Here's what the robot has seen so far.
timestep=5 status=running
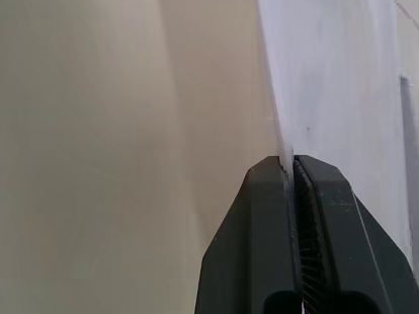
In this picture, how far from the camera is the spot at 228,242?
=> 6.7 cm
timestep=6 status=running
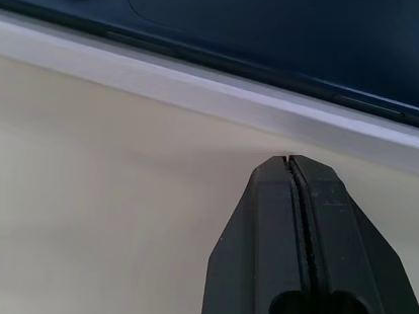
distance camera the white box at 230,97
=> 9.4 cm
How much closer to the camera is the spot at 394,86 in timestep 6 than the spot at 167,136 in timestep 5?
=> 4.6 cm
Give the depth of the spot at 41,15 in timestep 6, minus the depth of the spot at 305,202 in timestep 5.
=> 2.3 cm
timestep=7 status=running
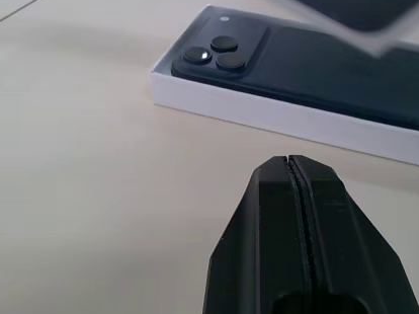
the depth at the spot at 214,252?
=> 7.0 cm
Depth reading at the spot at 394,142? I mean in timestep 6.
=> 8.7 cm
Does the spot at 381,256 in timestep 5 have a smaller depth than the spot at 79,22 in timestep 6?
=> Yes
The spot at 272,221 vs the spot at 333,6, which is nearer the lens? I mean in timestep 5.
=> The spot at 272,221
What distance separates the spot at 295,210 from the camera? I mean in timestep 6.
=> 7.0 cm
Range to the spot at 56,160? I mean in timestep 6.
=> 10.8 cm
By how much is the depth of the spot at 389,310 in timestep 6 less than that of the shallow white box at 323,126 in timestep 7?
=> 12.5 cm
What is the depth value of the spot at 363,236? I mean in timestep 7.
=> 6.5 cm
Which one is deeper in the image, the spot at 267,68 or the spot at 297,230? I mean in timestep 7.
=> The spot at 267,68
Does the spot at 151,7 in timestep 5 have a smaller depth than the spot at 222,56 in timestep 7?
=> Yes
